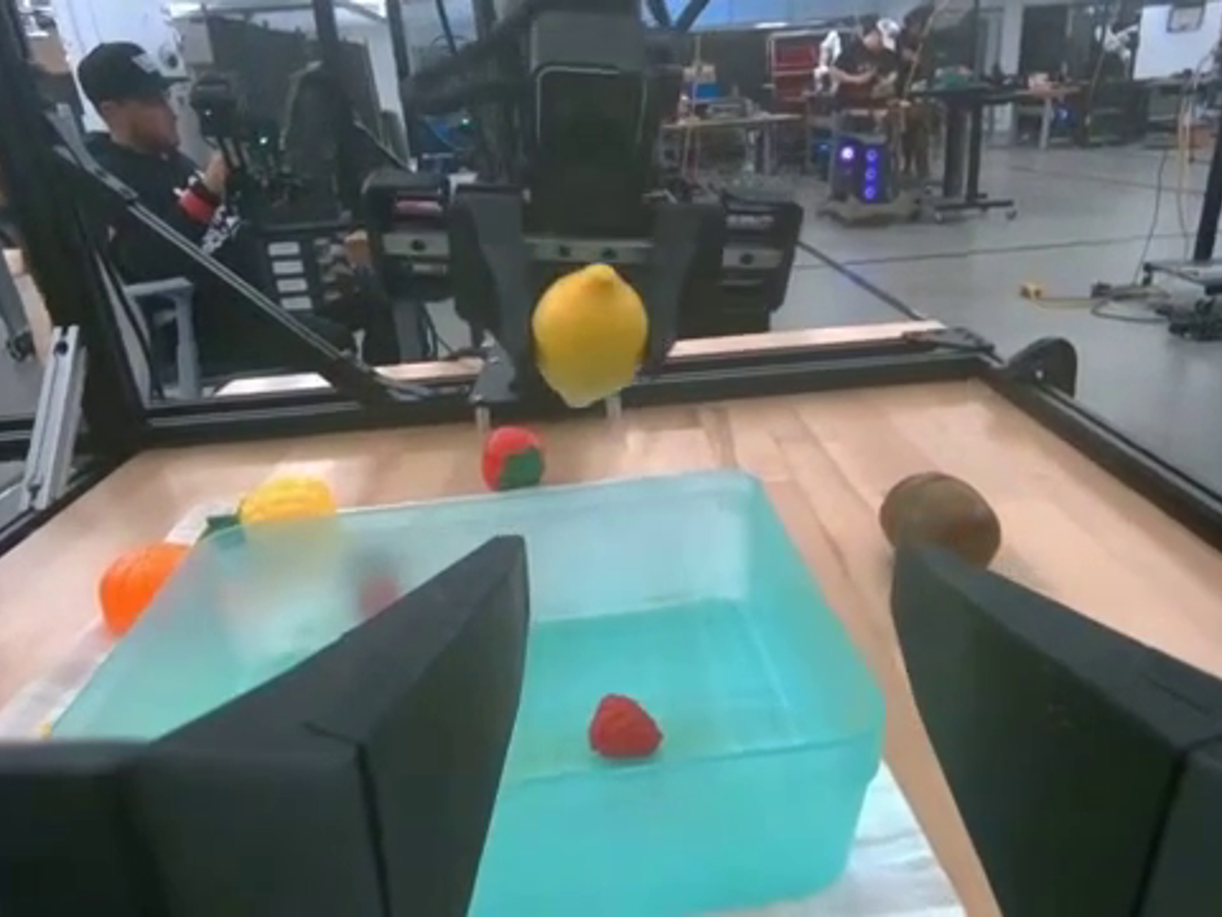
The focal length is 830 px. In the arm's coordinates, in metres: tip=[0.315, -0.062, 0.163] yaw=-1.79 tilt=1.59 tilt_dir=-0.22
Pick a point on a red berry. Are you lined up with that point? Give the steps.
Red berry: at (627, 737)
Going straight down, the gripper lands: below the image
Offset right in the image ≈ -0.023 m
Offset up in the image ≈ 0.161 m
Image right, in the arm's axes = (cos(yaw), sin(yaw)) = (cos(-1.79), sin(-1.79)) = (-0.217, -0.976)
Image up, in the arm's axes = (-sin(yaw), cos(yaw)) = (0.976, -0.217)
Move = offset right × image right + offset up × image up = -0.023 × (-0.217, -0.976) + 0.161 × (0.976, -0.217) = (0.162, -0.012) m
Goal = tip + move = (0.315, -0.062) + (0.162, -0.012) = (0.477, -0.074) m
Length of the move = √(0.162² + (-0.012)²) = 0.162 m
Lined up (within 0.02 m)? 0.162 ≥ 0.02, so no
